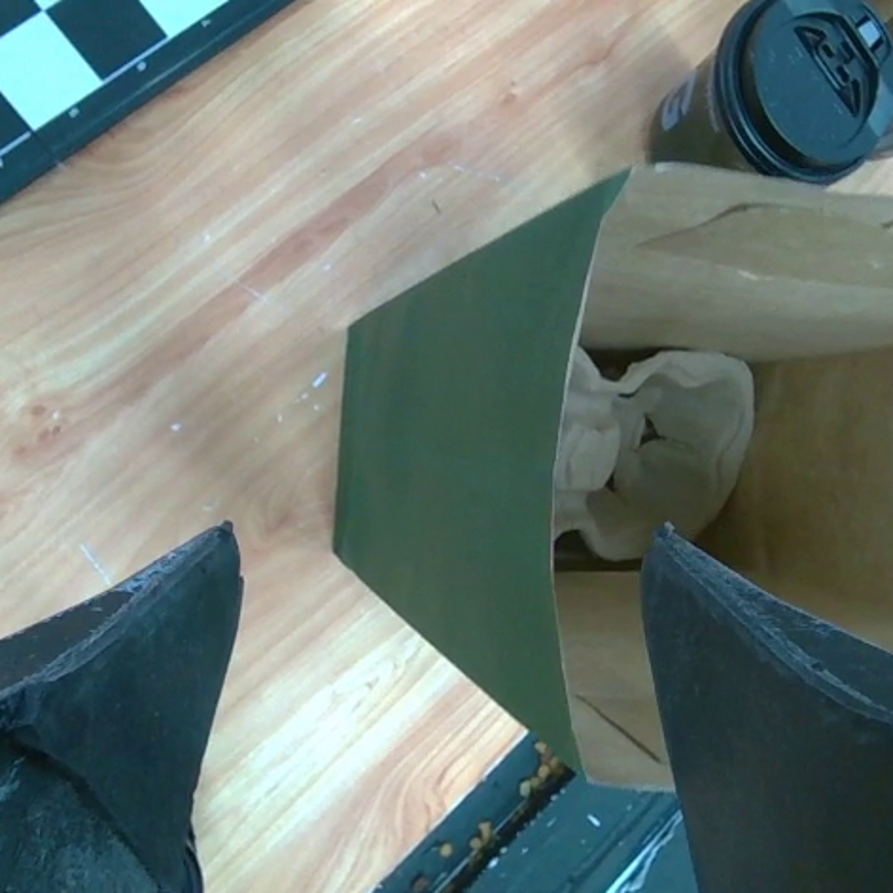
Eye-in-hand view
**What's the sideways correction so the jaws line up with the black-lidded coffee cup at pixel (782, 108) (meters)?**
right 0.146

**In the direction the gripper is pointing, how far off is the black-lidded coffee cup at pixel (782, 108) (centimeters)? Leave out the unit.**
25.6

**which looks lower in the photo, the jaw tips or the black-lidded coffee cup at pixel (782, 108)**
the jaw tips

